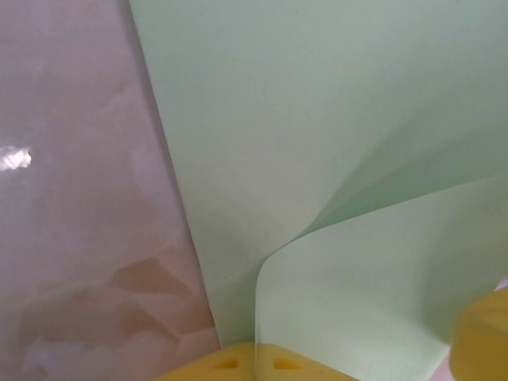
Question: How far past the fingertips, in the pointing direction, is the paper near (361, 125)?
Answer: 19 millimetres

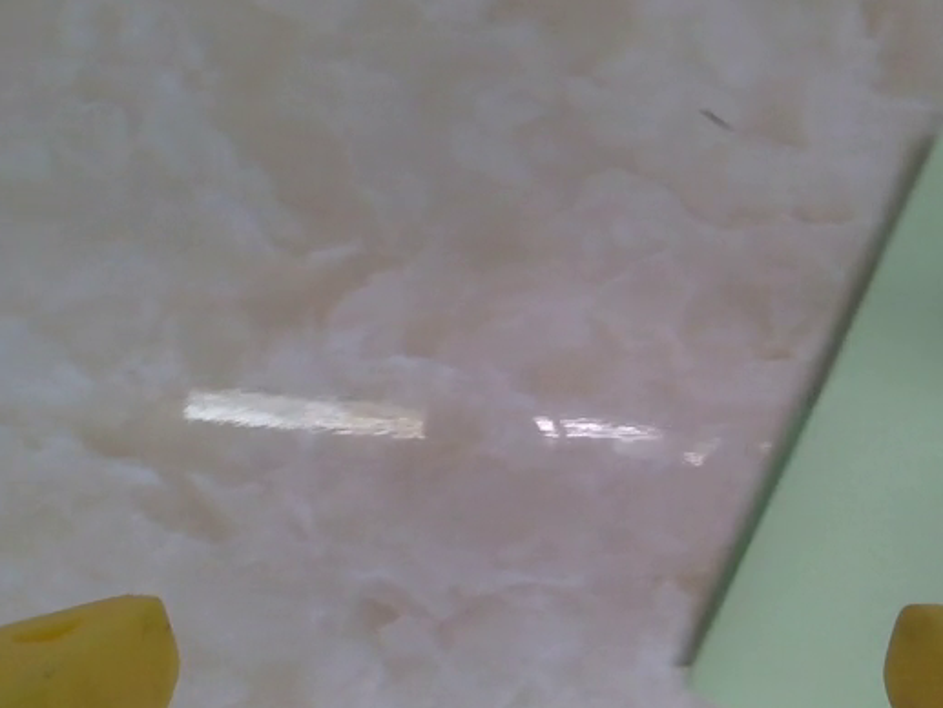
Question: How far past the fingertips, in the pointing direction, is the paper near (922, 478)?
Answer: 123 millimetres

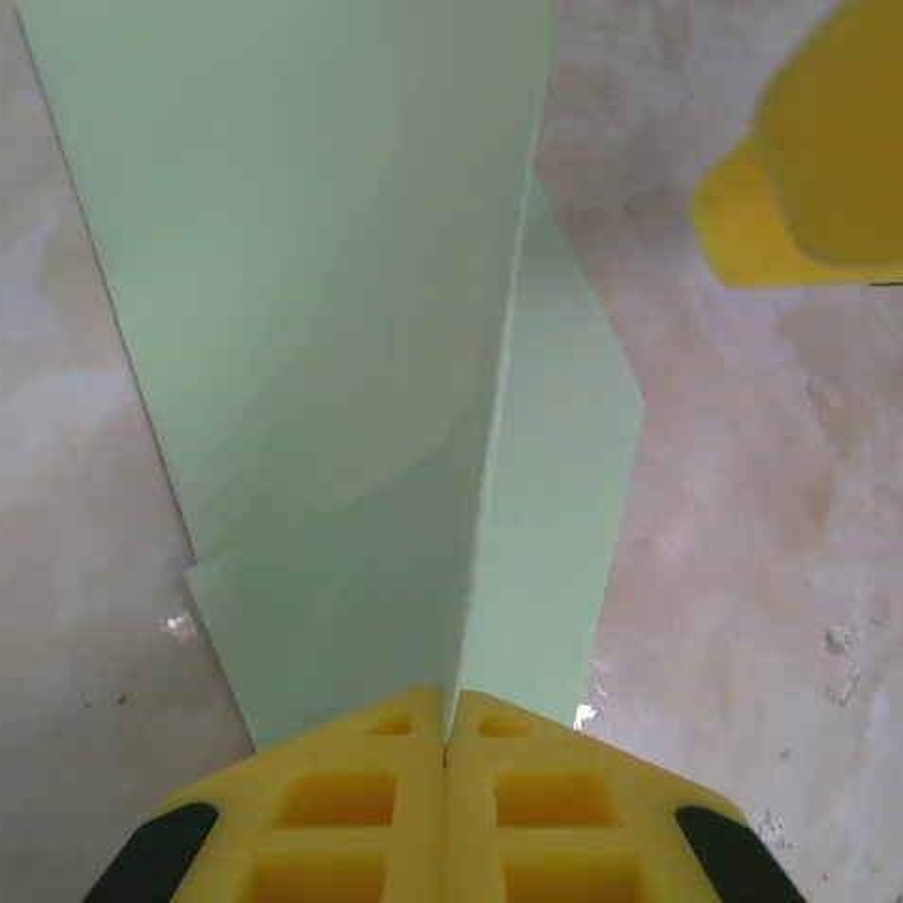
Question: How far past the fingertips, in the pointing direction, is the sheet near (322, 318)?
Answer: 58 millimetres

